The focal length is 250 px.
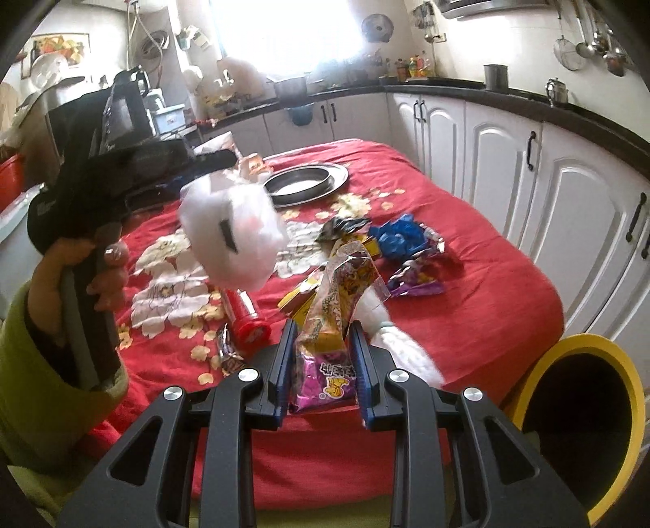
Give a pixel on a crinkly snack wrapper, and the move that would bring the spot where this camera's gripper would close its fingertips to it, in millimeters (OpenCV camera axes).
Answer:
(337, 301), offset (5, -21, -19)

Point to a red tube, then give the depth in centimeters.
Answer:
[248, 317], 21.5 centimeters

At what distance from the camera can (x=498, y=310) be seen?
0.621 ft

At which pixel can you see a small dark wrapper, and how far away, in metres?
(228,353), 0.199 metres

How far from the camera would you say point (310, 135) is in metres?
1.446

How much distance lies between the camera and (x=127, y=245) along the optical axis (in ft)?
1.468

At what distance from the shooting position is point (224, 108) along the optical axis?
60.45 inches

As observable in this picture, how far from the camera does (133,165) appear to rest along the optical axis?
4.17 inches

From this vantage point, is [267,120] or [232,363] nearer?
[232,363]

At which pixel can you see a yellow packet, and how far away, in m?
[303,295], 0.226 m

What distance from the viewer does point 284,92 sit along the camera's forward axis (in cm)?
130.4

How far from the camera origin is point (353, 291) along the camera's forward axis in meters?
0.116

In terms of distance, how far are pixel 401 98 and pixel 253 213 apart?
151.1 cm

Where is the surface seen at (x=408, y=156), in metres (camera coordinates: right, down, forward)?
(0.535, -0.694, 1.391)

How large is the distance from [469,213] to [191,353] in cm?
39.3

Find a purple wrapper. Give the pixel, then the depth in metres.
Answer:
(419, 284), 0.223 metres

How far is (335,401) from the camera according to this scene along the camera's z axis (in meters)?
0.083

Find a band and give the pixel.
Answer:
(384,325)

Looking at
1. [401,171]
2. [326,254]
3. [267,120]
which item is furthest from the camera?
[267,120]

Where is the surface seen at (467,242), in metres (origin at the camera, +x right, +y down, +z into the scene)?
(0.171, -0.029, 0.260)

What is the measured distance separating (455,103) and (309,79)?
132.5 centimetres

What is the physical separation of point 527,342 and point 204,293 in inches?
14.17

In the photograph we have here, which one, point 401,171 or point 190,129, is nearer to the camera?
point 401,171
